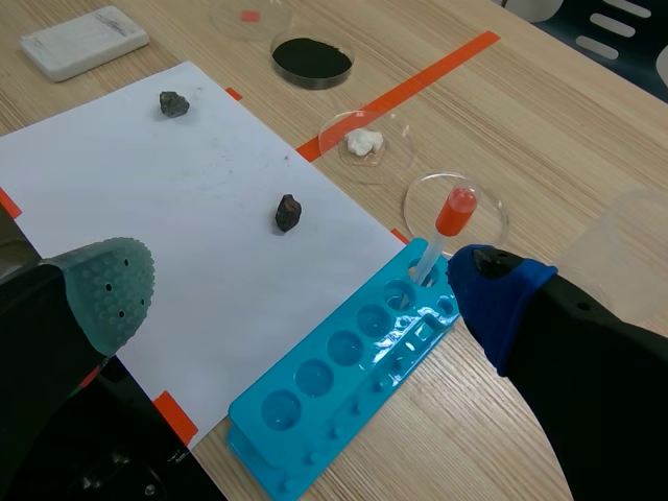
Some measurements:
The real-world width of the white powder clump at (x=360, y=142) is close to 0.033 metres.
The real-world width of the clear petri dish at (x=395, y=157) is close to 0.090 metres.
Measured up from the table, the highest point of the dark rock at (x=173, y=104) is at 0.017 metres.
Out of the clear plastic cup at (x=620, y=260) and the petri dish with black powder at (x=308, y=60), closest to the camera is the clear plastic cup.
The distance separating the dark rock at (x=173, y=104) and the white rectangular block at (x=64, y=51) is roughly 0.125 metres.
